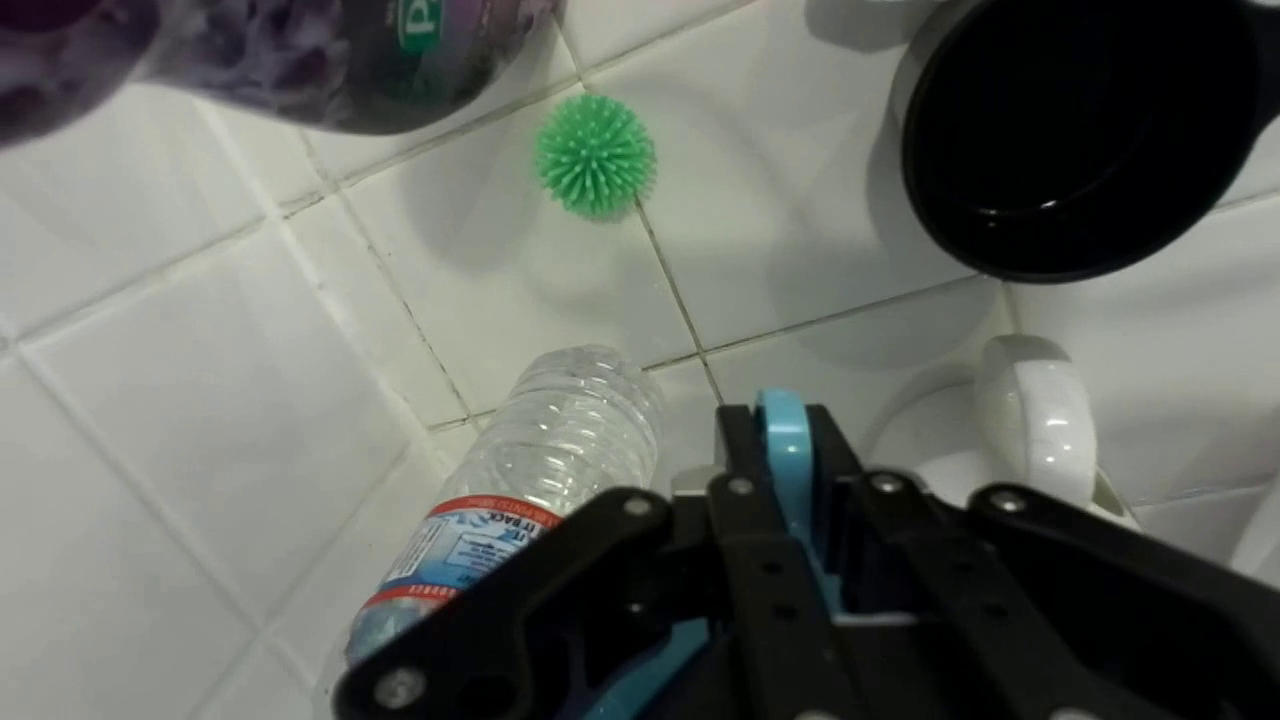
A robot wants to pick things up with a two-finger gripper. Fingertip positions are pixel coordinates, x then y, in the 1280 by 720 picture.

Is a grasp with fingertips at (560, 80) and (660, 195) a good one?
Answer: Yes

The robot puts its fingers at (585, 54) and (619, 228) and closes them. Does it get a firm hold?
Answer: Yes

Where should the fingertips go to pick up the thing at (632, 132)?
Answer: [[546, 76], [660, 211]]

